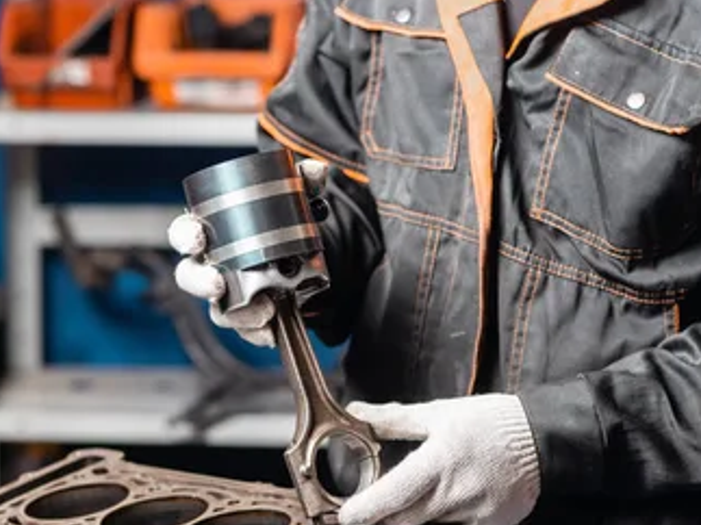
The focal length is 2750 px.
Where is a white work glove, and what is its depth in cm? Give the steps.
Location: (452, 467)
Edge pixels: (339, 510), (537, 450)
Size in pixels = √((537 - 339)² + (510 - 450)²) = 207 px
Real size ≈ 13.5 cm
Depth = focal length · real size / size in pixels = 2750 · 13.5 / 207 = 179.3 cm
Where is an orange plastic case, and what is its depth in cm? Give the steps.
Location: (213, 66)
Edge pixels: (135, 66), (296, 33)
Size in pixels = √((296 - 135)² + (66 - 33)²) = 164 px
Real size ≈ 17.7 cm
Depth = focal length · real size / size in pixels = 2750 · 17.7 / 164 = 296.8 cm
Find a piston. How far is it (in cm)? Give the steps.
Location: (259, 226)
Edge pixels: (226, 161), (300, 304)
Size in pixels = √((300 - 226)² + (304 - 161)²) = 161 px
Real size ≈ 10.6 cm
Depth = focal length · real size / size in pixels = 2750 · 10.6 / 161 = 181.1 cm
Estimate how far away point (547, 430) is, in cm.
182.1
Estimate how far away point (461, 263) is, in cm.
195.1
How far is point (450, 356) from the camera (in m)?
1.969
